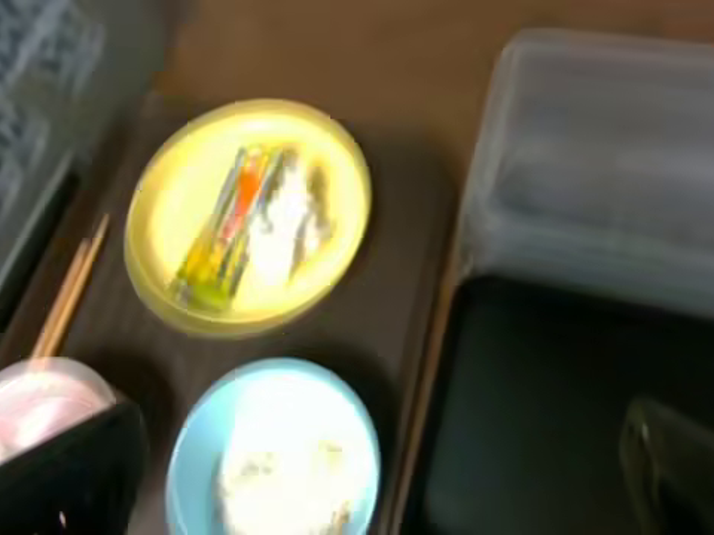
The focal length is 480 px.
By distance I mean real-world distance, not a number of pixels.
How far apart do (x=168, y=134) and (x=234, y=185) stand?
0.305 ft

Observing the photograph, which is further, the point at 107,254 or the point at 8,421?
the point at 107,254

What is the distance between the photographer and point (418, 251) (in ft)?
1.173

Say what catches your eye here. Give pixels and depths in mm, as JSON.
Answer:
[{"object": "black tray", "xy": [542, 393], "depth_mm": 313}]

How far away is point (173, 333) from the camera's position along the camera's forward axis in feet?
1.183

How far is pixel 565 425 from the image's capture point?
30.5 cm

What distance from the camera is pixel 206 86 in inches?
17.41

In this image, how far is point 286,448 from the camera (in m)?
0.317

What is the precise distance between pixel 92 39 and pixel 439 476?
42.0 centimetres

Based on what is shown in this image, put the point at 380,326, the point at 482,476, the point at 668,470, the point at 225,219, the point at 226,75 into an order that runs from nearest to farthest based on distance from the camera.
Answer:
the point at 668,470, the point at 482,476, the point at 380,326, the point at 225,219, the point at 226,75

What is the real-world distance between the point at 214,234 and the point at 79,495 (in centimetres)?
30.5

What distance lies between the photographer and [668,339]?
1.023 ft

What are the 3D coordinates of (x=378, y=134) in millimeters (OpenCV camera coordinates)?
(18, -109, 396)

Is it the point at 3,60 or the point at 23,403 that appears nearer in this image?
the point at 23,403

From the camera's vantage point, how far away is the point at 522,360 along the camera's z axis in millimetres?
322

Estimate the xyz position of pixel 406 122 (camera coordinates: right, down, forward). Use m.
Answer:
(0.042, -0.121, 0.400)

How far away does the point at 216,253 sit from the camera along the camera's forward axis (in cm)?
36.5

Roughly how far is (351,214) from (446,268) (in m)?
0.081
